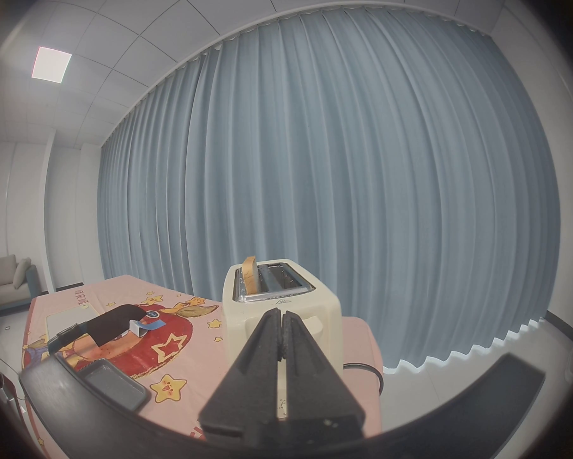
Comparing pixel (395, 222) and the toaster at (283, 302), the smaller distance from the camera belongs to the toaster at (283, 302).
Measured point to point, the toaster at (283, 302) and the bread at (250, 275) are 0.049 meters apart.
Seen from the camera, of the bread at (250, 275) and pixel (328, 164) the further one is pixel (328, 164).
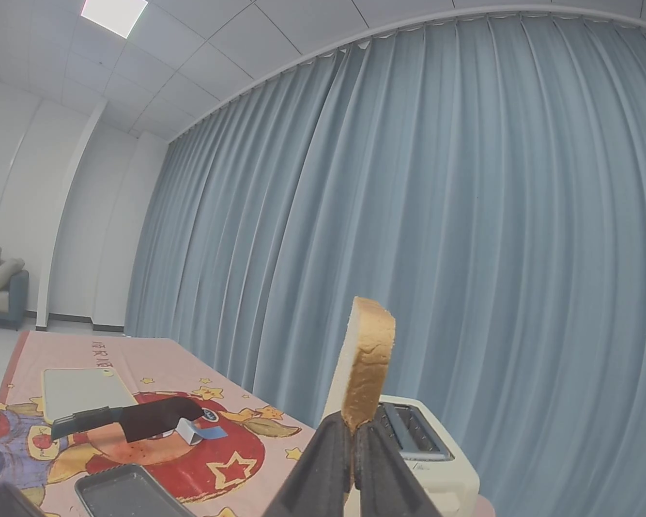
Comparing pixel (323, 311) and the toaster at (418, 444), the smaller distance from the camera belongs to the toaster at (418, 444).
Measured point to point, pixel (323, 311) and the toaster at (418, 444) are 0.959 meters apart.
Seen from the camera, of pixel (276, 425) and pixel (163, 216) the further one is pixel (163, 216).
